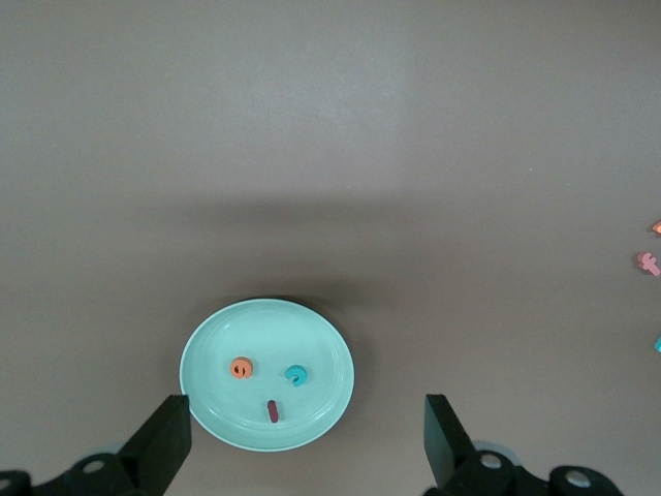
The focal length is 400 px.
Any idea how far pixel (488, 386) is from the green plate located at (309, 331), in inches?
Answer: about 9 inches
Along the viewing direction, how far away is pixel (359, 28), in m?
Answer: about 0.39 metres
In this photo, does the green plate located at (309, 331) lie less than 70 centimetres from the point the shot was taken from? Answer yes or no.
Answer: yes
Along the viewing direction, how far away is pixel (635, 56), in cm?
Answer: about 41 centimetres
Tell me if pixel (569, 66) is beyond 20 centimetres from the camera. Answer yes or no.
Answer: yes
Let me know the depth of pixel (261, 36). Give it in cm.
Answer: about 39 centimetres
